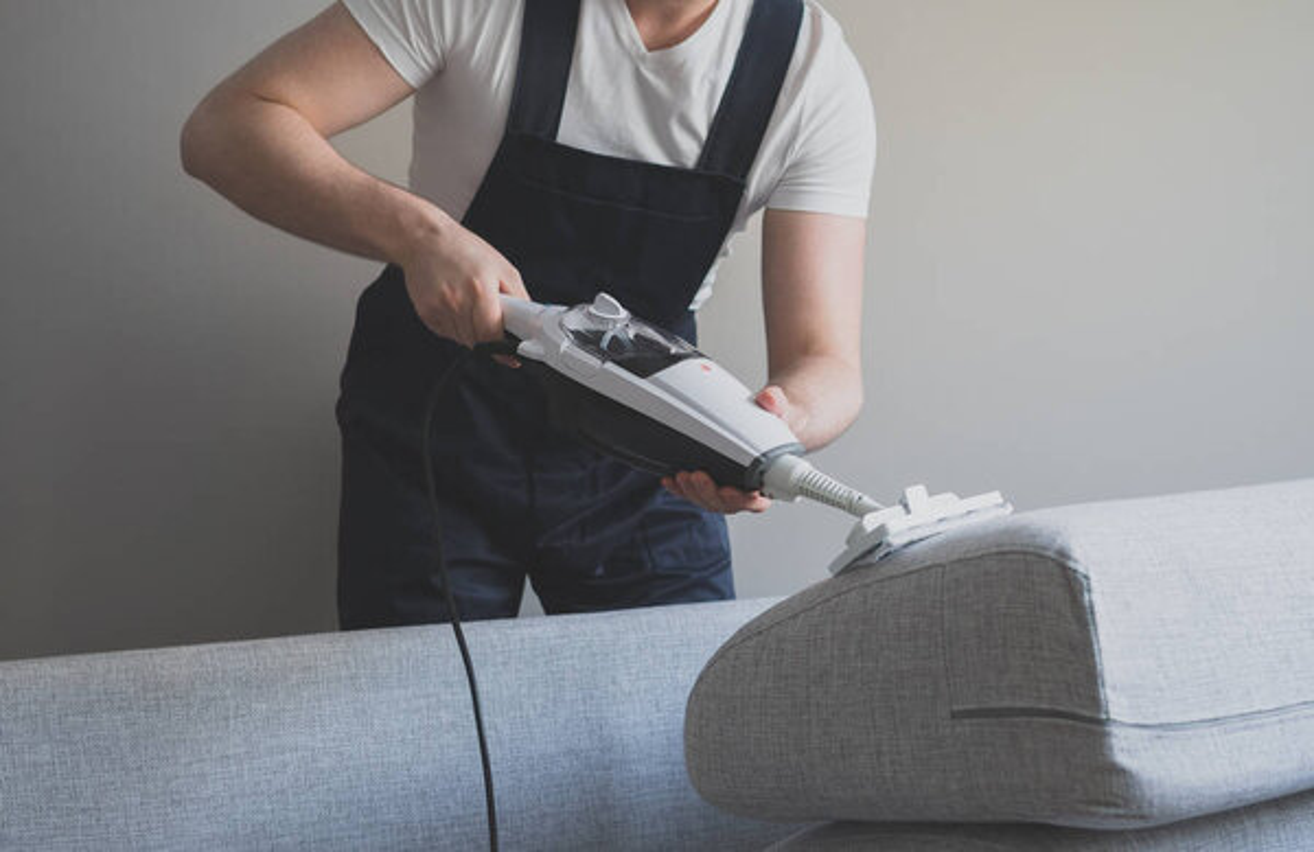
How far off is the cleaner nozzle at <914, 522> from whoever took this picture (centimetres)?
The camera is 169.2cm from the cleaner nozzle at <914, 522>.
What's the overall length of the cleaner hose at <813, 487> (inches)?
It comes to about 4.0in.
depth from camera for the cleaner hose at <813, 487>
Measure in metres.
Looks like 1.813m.
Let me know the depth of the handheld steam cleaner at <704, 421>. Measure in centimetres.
189.4cm, roughly.
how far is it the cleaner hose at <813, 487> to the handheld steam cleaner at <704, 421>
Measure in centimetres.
About 13.5cm apart.
